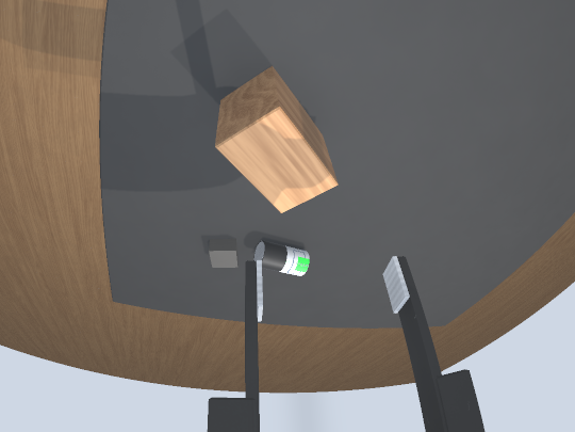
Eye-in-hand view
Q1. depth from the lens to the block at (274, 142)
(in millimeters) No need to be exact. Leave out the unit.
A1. 216

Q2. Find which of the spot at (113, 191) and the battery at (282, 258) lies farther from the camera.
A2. battery at (282, 258)

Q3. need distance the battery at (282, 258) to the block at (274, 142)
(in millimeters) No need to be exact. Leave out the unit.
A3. 202

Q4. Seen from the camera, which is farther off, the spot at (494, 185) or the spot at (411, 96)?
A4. spot at (494, 185)

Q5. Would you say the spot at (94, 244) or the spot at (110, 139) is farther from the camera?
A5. spot at (94, 244)

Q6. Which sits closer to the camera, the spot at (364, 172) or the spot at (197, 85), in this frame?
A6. spot at (197, 85)

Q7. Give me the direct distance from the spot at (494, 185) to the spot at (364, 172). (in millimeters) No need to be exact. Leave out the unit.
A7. 195

